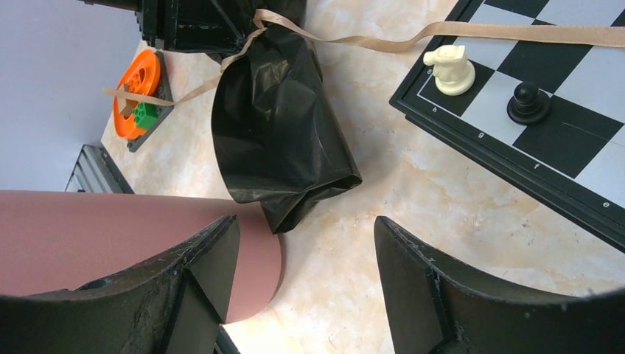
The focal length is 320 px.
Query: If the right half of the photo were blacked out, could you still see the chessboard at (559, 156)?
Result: no
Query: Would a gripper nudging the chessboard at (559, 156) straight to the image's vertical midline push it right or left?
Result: left
